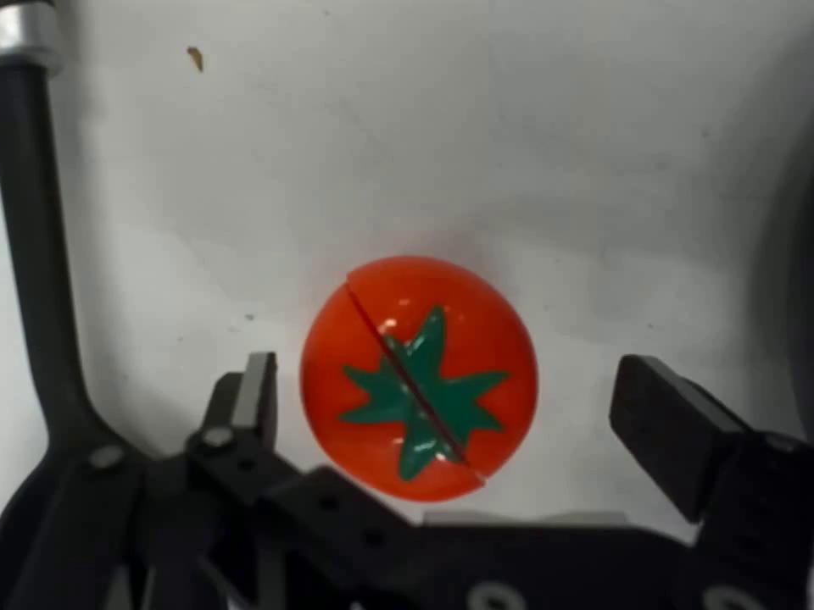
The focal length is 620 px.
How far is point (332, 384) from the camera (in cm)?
14.5
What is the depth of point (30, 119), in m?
0.159
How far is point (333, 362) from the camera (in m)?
0.145
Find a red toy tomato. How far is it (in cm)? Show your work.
Pixel: (417, 369)
Edge pixels: (325, 304), (511, 452)
Span in the image = sqrt((511 - 325)^2 + (452 - 304)^2) = 238 px
Actual span: about 5.6 cm
Depth = focal length * actual span / span in the image = 620 * 5.6 / 238 = 14.6 cm
